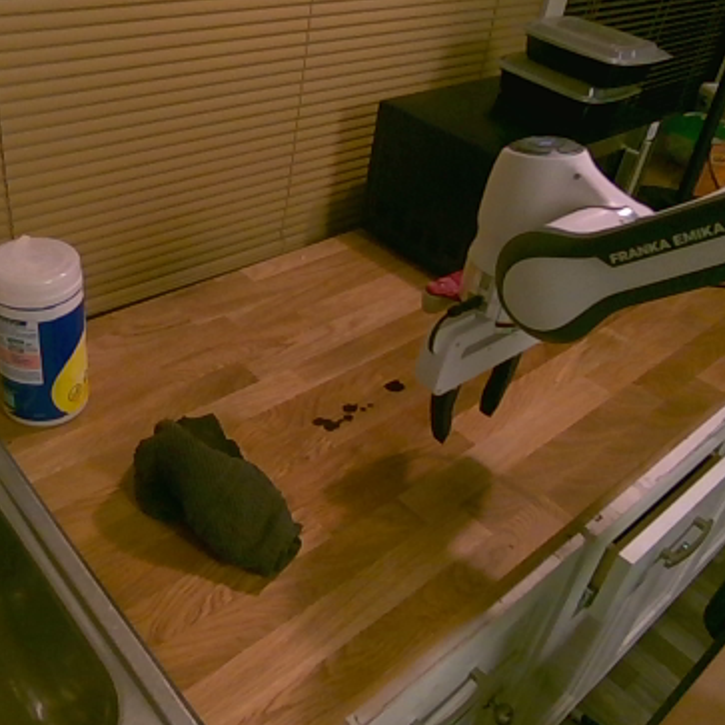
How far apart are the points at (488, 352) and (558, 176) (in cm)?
20.7
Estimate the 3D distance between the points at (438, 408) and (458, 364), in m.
0.086
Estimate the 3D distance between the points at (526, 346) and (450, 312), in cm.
15.6
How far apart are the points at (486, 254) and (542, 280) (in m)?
0.140
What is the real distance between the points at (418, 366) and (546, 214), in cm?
19.6
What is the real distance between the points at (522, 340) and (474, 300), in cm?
10.9
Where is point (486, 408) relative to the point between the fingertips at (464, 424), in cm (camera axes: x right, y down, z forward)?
3.1, -1.6, 2.0
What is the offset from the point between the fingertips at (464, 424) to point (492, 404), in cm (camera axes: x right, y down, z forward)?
3.6, -2.2, 1.0
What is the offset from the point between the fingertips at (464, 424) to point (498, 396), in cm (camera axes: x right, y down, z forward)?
3.9, -3.3, -0.1
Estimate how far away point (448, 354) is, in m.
0.786
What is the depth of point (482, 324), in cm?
80.1
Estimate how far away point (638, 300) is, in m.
0.606
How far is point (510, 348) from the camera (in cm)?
86.2
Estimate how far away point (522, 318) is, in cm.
66.7
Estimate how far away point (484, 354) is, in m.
0.832
